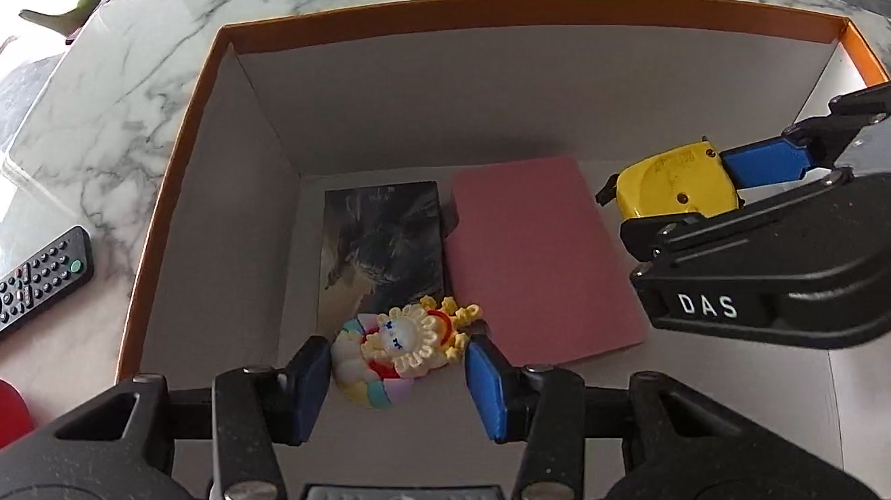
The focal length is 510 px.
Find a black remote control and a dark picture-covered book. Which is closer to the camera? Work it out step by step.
Black remote control: pixel (62, 265), depth ≈ 27.2 cm
Dark picture-covered book: pixel (382, 259), depth ≈ 22.5 cm
Comparison: 22.5 < 27.2
Closer to the camera: dark picture-covered book
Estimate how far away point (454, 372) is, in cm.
21.8
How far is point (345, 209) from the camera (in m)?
0.240
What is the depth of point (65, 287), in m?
0.264
